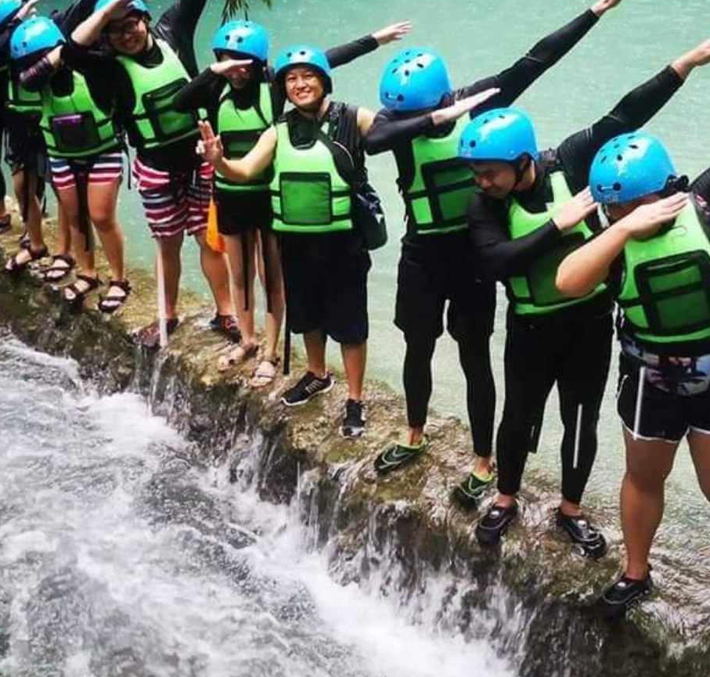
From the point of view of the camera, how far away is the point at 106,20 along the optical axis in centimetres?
429

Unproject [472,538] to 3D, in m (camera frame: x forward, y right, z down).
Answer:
(3.87, 0.40, 0.68)

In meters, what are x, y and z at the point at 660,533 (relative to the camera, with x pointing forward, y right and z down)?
(4.28, 1.16, 0.73)

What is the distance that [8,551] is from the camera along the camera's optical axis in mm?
4491

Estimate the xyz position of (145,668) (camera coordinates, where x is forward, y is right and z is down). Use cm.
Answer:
(397, -73, 114)

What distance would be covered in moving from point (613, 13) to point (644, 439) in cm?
901

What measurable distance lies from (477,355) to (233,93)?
54.2 inches

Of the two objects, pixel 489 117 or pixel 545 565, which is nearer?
pixel 489 117

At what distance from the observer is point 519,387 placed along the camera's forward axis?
3418 millimetres

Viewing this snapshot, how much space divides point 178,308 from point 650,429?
3.00m

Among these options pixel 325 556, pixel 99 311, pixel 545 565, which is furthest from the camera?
pixel 99 311

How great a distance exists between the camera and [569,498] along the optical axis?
12.1 feet

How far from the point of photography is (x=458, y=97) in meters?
3.62

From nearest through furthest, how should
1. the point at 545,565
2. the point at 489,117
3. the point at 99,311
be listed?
the point at 489,117
the point at 545,565
the point at 99,311

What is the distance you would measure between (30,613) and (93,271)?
1965 mm

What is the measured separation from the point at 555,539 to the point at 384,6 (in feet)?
28.0

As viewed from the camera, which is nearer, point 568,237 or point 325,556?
point 568,237

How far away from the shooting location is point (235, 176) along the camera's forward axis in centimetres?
410

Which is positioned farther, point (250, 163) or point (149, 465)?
point (149, 465)

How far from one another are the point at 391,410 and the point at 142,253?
2650mm

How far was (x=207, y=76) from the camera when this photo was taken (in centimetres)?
413

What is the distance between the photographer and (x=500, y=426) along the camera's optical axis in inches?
141

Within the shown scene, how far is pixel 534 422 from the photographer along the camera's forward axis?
11.6 ft
